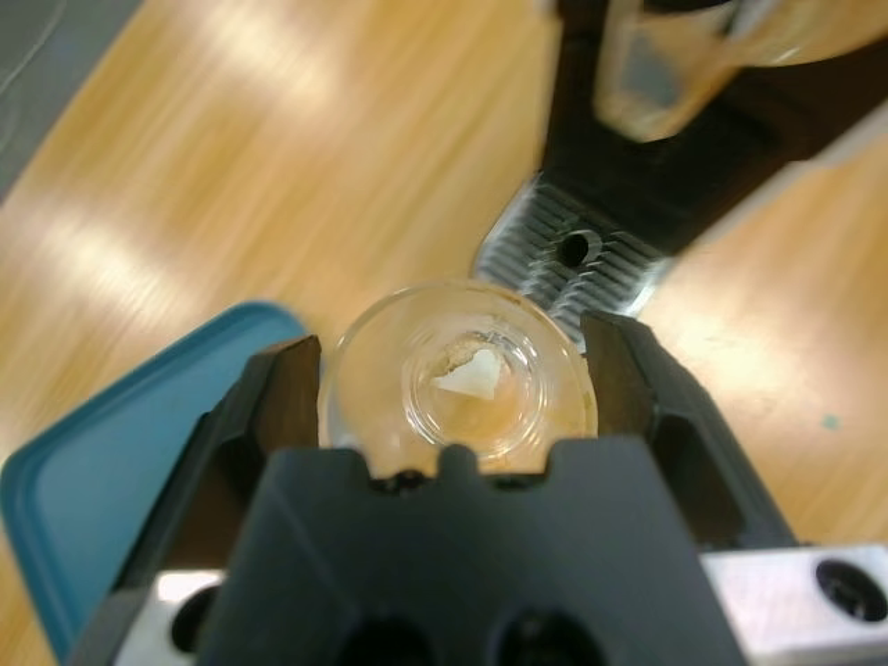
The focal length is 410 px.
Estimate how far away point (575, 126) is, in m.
0.16
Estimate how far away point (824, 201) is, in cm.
21.7
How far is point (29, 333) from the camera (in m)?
0.28
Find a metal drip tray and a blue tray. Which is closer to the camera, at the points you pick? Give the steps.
Metal drip tray: at (552, 250), depth ≈ 21.0 cm
Blue tray: at (78, 491), depth ≈ 26.2 cm
Compare the depths: 21.0 < 26.2
Closer: metal drip tray
